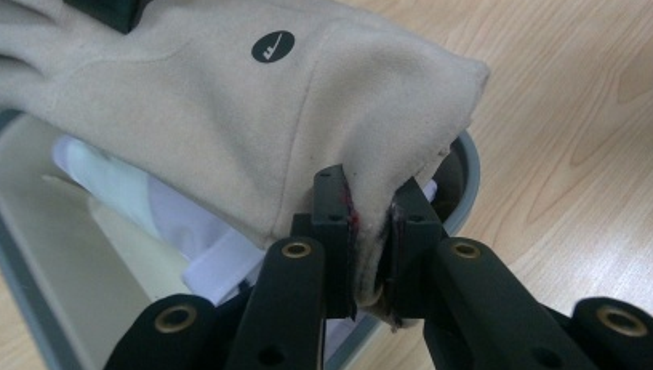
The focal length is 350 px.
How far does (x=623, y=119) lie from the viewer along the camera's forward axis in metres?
0.225

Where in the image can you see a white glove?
(162,212)

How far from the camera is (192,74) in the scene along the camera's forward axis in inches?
5.55

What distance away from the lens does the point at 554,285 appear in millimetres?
194

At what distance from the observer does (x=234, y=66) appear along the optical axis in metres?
0.135

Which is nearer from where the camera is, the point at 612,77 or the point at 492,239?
the point at 492,239

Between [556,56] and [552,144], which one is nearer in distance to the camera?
[552,144]

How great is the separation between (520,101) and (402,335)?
0.593ft

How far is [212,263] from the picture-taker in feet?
0.540

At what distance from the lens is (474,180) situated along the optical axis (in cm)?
14.0

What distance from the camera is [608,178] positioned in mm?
211

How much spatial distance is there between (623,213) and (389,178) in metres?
0.192

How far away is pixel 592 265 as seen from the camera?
0.194m

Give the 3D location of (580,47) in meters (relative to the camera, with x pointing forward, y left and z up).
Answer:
(0.254, -0.188, 0.102)

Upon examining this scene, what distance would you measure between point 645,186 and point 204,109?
25.0 cm

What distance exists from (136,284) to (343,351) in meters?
0.185

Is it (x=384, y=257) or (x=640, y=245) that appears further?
(x=640, y=245)

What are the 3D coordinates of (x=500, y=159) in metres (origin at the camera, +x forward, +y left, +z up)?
(0.232, -0.117, 0.017)
